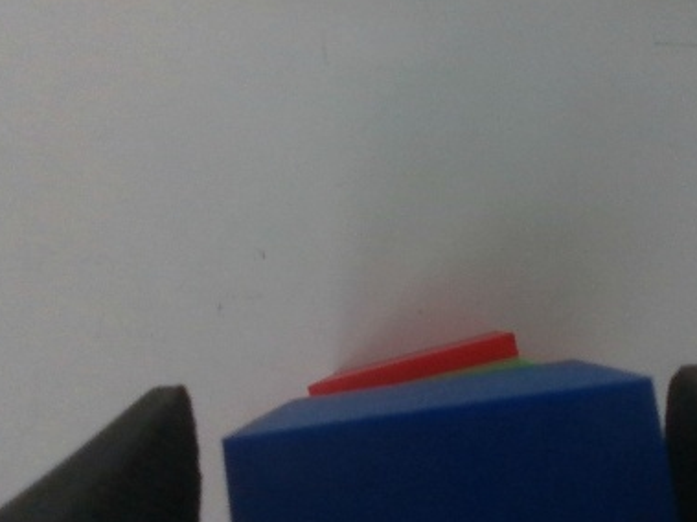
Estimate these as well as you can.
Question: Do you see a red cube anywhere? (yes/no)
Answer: yes

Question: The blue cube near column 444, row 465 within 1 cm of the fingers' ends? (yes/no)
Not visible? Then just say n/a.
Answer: no

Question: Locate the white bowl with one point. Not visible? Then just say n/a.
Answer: n/a

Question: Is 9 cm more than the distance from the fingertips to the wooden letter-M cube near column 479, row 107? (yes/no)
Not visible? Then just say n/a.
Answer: n/a

